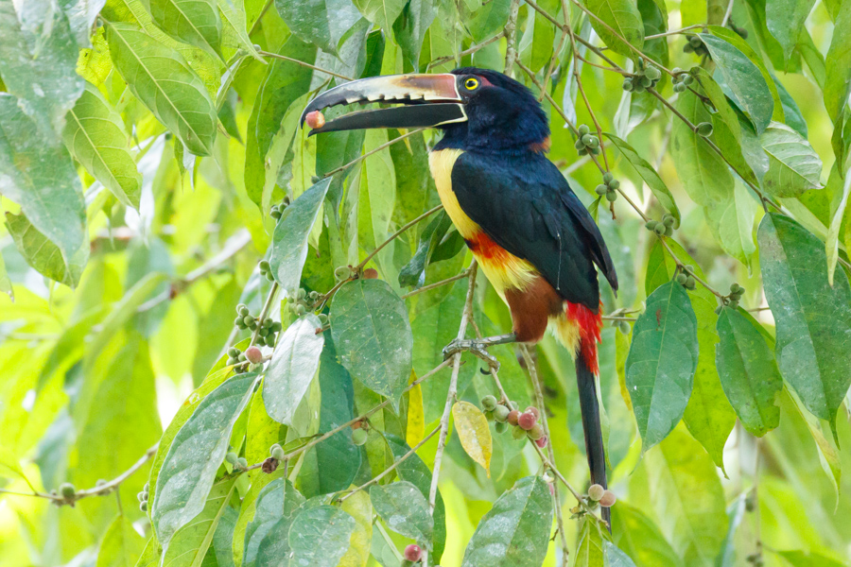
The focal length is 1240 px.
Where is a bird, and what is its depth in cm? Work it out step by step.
Pixel: (501, 211)
Opposite edges: (418, 75), (607, 521)
Size in pixels = sqrt((607 - 418)**2 + (521 - 75)**2) = 484 px
True size ~ 35.2 cm
Depth = focal length * true size / size in pixels = 1240 * 35.2 / 484 = 90.2 cm
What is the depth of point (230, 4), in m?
0.688
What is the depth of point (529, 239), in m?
0.885
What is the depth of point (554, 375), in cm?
105.3
